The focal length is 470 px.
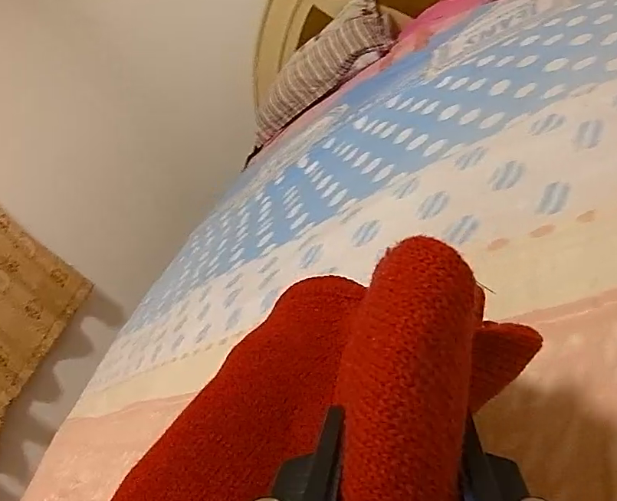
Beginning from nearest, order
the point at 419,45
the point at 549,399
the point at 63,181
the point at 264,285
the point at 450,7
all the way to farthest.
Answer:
1. the point at 549,399
2. the point at 264,285
3. the point at 419,45
4. the point at 450,7
5. the point at 63,181

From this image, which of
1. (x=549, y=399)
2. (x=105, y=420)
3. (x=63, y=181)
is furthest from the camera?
(x=63, y=181)

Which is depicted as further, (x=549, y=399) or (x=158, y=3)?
(x=158, y=3)

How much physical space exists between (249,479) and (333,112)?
1.219 metres

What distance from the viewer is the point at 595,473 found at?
13.9cm

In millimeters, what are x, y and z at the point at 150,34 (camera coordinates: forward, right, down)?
(2240, -875, -1149)

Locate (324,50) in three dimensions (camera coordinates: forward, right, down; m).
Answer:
(1.647, 0.036, -0.743)

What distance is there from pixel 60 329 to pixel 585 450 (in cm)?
209.0

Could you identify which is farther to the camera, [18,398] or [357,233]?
[18,398]

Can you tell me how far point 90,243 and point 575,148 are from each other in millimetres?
2192

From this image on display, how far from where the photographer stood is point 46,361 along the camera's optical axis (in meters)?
1.805

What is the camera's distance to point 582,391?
0.560 ft

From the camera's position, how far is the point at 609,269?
0.679ft

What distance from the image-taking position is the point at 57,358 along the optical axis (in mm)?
1842

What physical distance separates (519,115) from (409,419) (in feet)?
1.355

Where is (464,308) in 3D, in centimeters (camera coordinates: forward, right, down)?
(10.6, 3.6, 1.3)

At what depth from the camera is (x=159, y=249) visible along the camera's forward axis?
234.2 centimetres

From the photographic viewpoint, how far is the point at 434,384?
0.092 metres

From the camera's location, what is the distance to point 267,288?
1.779 ft

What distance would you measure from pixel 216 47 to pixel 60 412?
1808 mm

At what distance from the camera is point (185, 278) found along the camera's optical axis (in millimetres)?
982

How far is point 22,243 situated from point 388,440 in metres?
2.177

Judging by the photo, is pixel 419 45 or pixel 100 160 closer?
pixel 419 45
